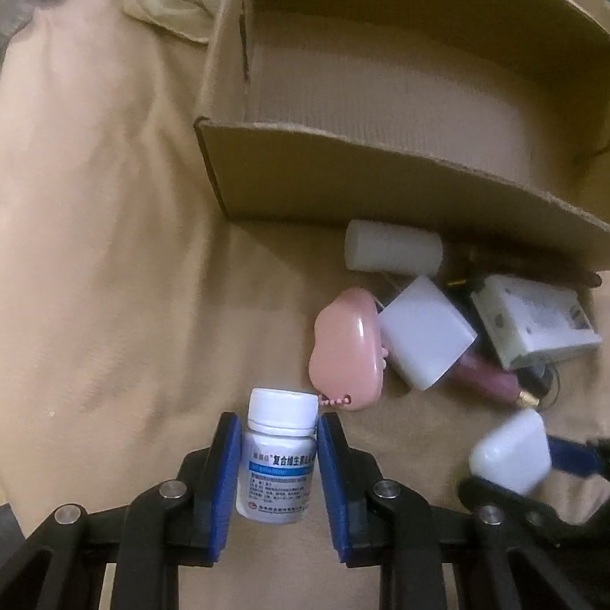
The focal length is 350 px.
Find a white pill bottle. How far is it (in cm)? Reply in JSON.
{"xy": [280, 435], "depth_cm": 11.0}
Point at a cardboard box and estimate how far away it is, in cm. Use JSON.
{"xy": [417, 83], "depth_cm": 18.9}
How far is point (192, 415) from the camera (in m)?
0.155
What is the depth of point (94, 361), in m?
0.154
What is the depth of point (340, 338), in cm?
15.1
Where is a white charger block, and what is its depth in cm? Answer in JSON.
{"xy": [510, 458], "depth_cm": 12.8}
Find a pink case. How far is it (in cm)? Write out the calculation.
Location: (347, 357)
Endpoints: (341, 407), (357, 288)
Apparent size = √((357 - 341)² + (407 - 288)²) = 120 px
Actual size ≈ 5.3 cm
Depth = focal length × actual size / apparent size = 350 × 5.3 / 120 = 15.5 cm
